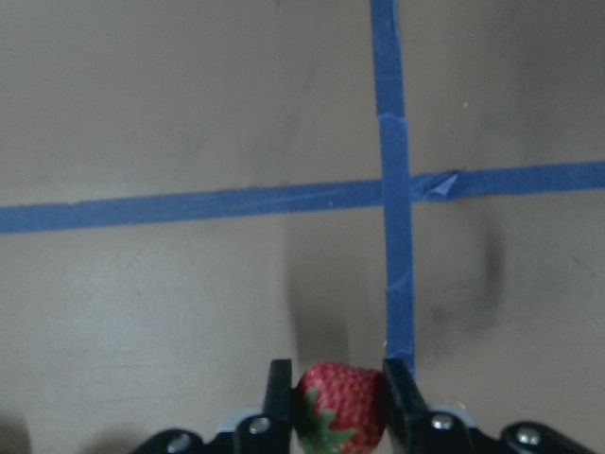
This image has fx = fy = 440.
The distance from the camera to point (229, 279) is 17 cm.
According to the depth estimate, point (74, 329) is 17 cm from the camera.
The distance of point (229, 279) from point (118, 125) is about 7 cm.
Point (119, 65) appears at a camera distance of 15 cm.
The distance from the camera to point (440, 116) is 16 cm.
